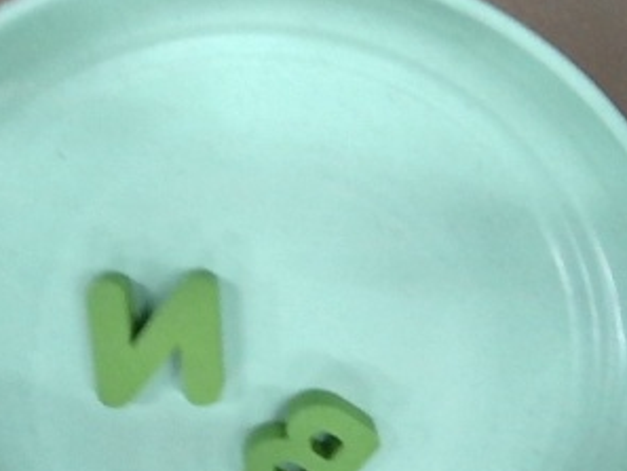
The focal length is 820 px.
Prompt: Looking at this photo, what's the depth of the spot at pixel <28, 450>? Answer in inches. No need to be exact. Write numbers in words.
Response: Eight inches.

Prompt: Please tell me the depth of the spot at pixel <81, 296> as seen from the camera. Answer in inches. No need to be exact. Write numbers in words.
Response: Seven inches.

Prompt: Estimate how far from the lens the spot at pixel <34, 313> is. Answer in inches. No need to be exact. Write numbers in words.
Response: Seven inches.

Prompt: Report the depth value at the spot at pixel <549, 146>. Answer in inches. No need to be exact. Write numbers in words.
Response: Seven inches.

